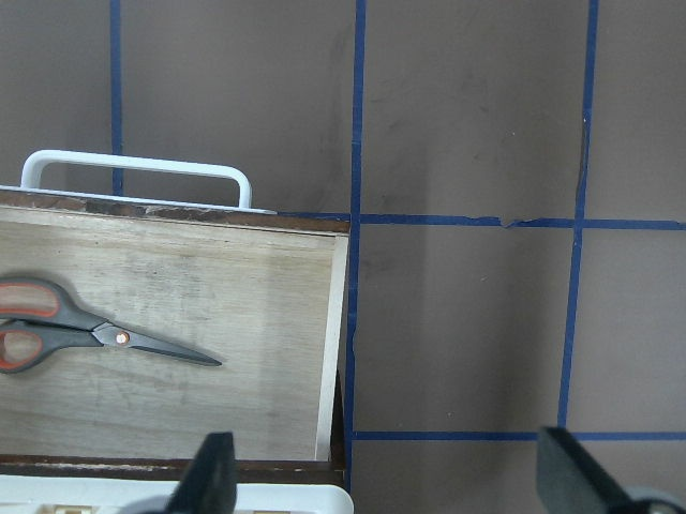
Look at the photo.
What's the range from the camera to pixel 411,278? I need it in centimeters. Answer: It's about 53.0 centimetres away.
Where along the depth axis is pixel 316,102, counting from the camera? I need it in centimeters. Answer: Somewhere near 50.6 centimetres.
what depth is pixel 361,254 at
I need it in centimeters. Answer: About 52.5 centimetres.
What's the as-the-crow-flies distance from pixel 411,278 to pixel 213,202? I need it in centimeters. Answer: 22.2 centimetres or so.
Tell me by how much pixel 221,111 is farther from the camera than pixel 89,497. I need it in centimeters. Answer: Roughly 18.0 centimetres.
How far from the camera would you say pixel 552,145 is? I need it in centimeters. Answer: Estimated at 51.8 centimetres.
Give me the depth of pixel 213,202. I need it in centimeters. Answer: I'd say 51.5 centimetres.
